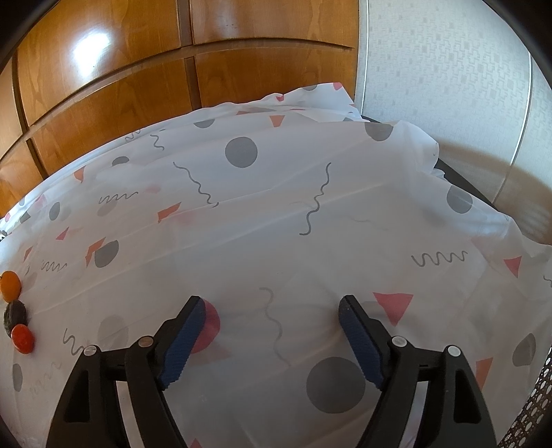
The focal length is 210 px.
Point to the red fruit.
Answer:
(22, 338)

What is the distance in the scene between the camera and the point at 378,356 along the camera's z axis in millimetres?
63

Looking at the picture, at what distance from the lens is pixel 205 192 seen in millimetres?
194

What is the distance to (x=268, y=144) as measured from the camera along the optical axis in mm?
181

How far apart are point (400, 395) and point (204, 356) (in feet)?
0.308

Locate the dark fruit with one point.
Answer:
(15, 314)

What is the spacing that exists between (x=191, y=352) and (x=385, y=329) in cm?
9.8

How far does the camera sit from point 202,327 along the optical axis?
10.4cm

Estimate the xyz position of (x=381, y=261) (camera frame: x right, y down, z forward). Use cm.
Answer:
(7.6, 1.5, 13.3)

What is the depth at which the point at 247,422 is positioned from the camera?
0.239ft

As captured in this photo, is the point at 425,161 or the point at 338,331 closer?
the point at 338,331

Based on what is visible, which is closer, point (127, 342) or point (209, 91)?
point (127, 342)

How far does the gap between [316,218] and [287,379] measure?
0.115 meters

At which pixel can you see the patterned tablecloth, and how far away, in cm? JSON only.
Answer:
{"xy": [276, 214], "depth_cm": 16.5}

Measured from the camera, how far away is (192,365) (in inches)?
3.65

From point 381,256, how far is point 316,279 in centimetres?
5.2

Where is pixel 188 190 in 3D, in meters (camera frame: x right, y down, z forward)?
(-0.084, -0.051, 0.199)

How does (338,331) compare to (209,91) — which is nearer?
(338,331)

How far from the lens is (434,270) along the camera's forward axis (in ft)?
0.404

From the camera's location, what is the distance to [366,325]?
3.20 inches
